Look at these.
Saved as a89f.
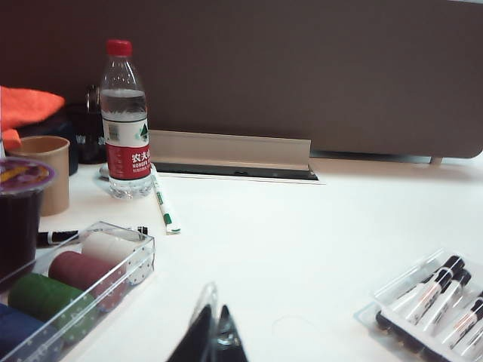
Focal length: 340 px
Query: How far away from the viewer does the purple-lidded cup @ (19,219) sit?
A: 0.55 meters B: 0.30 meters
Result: B
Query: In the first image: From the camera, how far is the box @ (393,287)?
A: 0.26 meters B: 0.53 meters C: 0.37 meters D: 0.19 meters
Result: C
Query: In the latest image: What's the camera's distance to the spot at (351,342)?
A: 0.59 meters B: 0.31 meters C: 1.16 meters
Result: B
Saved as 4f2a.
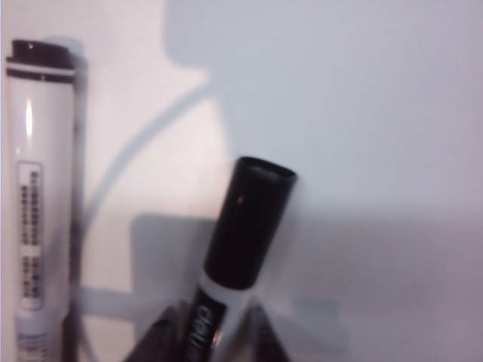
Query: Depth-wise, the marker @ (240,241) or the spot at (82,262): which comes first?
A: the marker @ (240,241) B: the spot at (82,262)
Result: A
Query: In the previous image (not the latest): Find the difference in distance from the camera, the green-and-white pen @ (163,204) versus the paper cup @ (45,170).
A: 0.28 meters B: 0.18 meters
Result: B
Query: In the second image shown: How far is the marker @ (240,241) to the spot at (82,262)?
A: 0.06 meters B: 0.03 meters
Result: A
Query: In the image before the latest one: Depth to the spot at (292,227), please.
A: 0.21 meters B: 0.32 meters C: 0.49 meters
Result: C
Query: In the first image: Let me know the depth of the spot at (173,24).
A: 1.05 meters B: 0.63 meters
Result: B
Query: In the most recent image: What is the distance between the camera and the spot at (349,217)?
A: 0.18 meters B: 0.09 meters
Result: B
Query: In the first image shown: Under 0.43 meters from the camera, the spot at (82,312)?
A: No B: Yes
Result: B
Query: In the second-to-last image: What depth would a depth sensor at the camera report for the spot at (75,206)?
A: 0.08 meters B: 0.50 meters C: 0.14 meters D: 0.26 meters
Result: B
